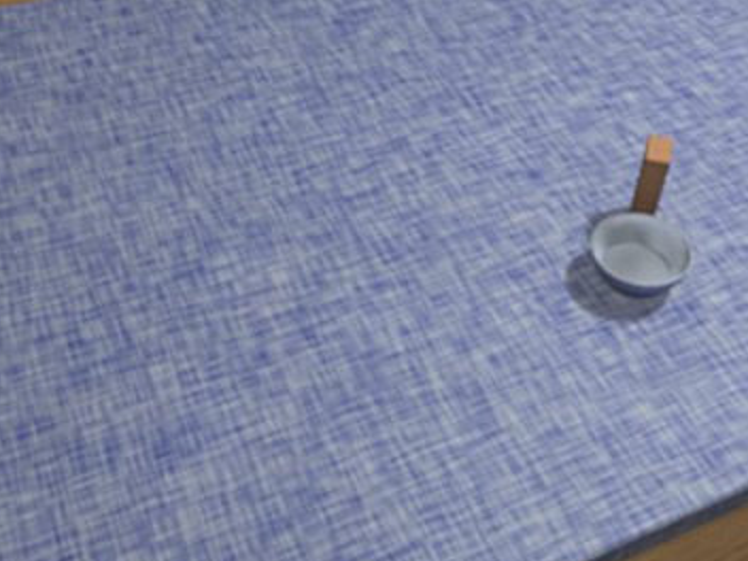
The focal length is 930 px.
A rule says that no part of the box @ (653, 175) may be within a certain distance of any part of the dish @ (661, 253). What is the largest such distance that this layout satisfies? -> 1.0 cm
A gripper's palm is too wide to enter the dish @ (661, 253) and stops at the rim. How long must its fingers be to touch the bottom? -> 2.0 cm
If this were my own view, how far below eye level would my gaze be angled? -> 47 deg
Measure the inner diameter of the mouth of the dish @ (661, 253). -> 6.4 cm
